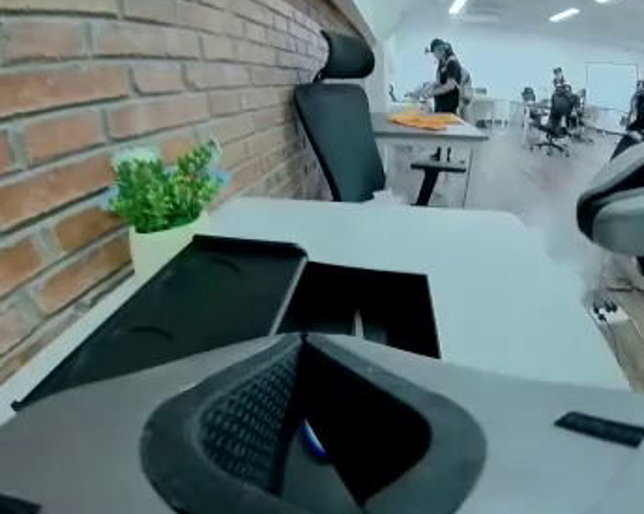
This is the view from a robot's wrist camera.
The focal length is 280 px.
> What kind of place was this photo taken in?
It is a large, bright office-like room with desks and chairs.
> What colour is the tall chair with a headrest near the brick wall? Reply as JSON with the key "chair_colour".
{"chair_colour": "black"}
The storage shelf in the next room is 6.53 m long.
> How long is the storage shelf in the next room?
6.53 m
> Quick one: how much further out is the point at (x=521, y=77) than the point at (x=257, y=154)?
2.86 metres, approximately.
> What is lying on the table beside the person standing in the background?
An orange cloth-like item
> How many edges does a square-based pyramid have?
Eight edges
